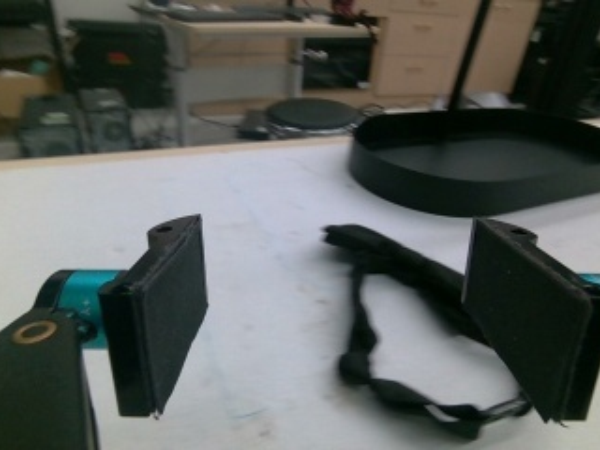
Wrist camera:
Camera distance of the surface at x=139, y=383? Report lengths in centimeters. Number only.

7.1

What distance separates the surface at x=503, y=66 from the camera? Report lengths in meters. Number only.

3.189

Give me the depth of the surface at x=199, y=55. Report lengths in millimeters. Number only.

2358

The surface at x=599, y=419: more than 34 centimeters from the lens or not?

No.

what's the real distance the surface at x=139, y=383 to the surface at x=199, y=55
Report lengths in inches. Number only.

101.1

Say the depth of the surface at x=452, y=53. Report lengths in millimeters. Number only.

2946

